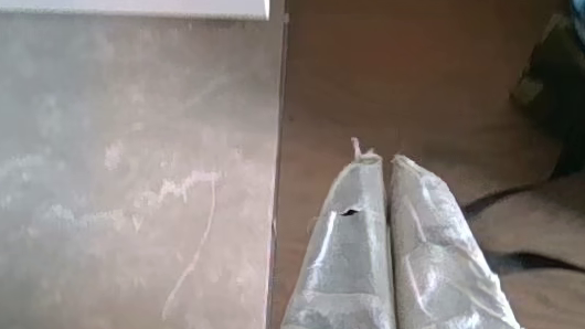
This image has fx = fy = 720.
Camera distance of pixel (38,229)? Round it.
30 inches
How far away from the viewer does pixel (141,39) sit? Round it.
34 inches
Does pixel (290,39) fall at a range of less than 10 inches from the camera? (Y/N)
N
